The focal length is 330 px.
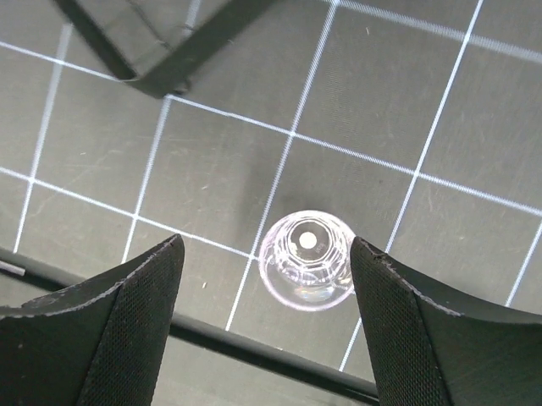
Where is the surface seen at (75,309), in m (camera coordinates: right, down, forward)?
(-0.040, 0.022, 0.067)

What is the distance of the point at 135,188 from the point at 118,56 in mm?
107

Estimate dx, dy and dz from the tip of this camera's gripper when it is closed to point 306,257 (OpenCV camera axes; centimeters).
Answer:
(3.1, 2.7, 12.4)

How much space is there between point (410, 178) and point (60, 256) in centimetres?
31.6

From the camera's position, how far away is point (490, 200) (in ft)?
0.842

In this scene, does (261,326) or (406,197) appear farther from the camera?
(261,326)

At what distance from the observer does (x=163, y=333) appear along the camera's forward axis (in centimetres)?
11.9

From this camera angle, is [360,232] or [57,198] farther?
[57,198]

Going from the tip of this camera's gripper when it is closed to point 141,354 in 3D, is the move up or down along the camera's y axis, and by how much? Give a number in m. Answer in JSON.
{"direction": "down", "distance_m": 0.028}

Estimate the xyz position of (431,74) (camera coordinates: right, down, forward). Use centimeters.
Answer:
(12.3, -9.9, 25.4)

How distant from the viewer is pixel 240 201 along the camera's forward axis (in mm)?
279

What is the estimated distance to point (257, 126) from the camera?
0.272m

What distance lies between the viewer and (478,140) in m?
0.254

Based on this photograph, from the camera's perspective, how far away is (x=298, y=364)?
0.288 metres

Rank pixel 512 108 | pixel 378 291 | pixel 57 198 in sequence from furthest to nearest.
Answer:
1. pixel 57 198
2. pixel 512 108
3. pixel 378 291

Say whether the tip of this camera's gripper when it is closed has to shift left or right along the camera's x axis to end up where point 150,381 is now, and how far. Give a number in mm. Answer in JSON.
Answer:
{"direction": "left", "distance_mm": 37}

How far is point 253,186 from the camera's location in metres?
0.277

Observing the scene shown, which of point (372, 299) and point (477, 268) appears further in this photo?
point (477, 268)

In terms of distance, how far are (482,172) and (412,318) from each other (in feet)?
0.726

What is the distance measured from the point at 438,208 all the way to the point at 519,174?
6.5cm

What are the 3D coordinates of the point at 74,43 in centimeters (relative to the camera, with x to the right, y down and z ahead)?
(-17.1, -13.8, 28.4)

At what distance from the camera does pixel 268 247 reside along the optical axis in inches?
10.85

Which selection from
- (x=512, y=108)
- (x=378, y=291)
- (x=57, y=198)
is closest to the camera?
(x=378, y=291)

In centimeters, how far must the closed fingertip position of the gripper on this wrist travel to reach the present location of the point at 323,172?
13.5

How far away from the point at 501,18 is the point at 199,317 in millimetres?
340

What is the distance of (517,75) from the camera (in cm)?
24.7

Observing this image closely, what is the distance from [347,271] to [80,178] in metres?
0.247
